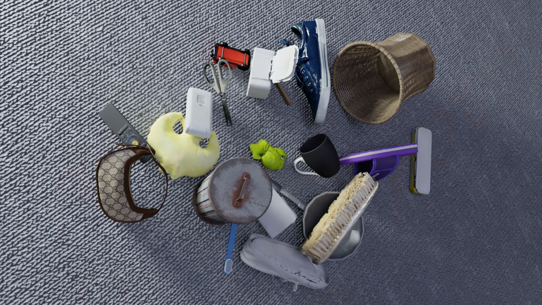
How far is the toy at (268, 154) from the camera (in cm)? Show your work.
Edges: (250, 145), (284, 163)
Physical size across the line of sight ~ 9.8 cm
Size in pixels = sqrt((284 - 250)**2 + (163 - 145)**2) = 38 px
Focal length ~ 390 px
Depth = focal length * physical size / size in pixels = 390 * 9.8 / 38 = 100.6 cm
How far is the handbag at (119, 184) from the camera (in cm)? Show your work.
Edges: (131, 145), (131, 222)
Physical size across the line of sight ~ 16.3 cm
Size in pixels = 222 - 145 = 77 px
Depth = focal length * physical size / size in pixels = 390 * 16.3 / 77 = 82.6 cm
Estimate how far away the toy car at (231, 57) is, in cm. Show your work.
Edges: (211, 51), (250, 61)
Physical size across the line of sight ~ 10.1 cm
Size in pixels = sqrt((250 - 211)**2 + (61 - 51)**2) = 40 px
Depth = focal length * physical size / size in pixels = 390 * 10.1 / 40 = 98.5 cm
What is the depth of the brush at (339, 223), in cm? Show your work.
Edges: (370, 177), (309, 258)
Physical size across the line of sight ~ 25.2 cm
Size in pixels = sqrt((370 - 309)**2 + (258 - 177)**2) = 101 px
Depth = focal length * physical size / size in pixels = 390 * 25.2 / 101 = 97.3 cm
